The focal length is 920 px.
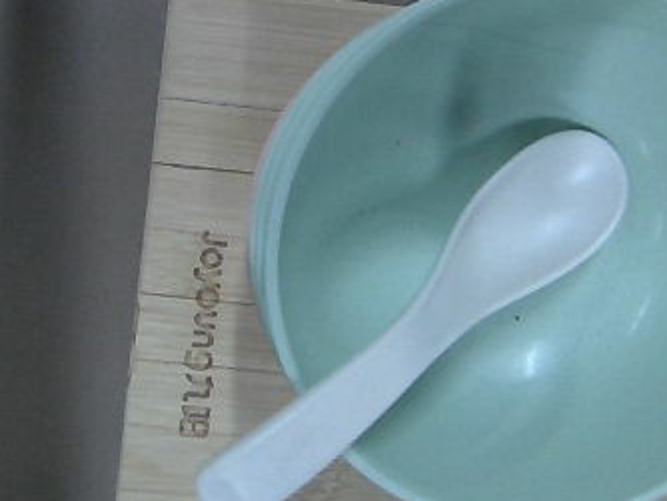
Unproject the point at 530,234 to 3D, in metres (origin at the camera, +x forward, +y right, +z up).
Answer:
(0.262, 0.054, 0.005)

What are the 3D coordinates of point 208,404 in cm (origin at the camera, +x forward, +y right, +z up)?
(31.6, -4.3, -5.2)

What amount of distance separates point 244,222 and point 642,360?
13.0cm

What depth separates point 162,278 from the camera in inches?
12.24

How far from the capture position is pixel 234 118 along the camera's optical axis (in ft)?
1.019

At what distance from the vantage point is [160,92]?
30.8cm

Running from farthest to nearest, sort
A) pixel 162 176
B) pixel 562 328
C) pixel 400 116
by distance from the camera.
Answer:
pixel 162 176, pixel 562 328, pixel 400 116

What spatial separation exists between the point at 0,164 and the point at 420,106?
0.155 m

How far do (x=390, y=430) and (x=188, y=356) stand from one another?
3.66 inches

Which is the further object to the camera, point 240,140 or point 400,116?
point 240,140

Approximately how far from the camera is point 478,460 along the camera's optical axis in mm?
257

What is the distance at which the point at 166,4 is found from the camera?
0.320 meters

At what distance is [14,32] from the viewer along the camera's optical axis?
0.313m

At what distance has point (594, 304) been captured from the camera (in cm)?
27.6

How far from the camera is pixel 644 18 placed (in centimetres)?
22.1

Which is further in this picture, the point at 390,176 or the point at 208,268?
the point at 208,268

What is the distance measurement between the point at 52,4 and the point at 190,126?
6.8 centimetres

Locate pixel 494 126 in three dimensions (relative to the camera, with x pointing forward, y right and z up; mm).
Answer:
(264, 45, 35)

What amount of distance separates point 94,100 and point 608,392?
0.191 m

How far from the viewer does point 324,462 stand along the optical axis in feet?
0.703

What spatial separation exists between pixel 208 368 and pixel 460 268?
107 millimetres

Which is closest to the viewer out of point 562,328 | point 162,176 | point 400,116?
point 400,116
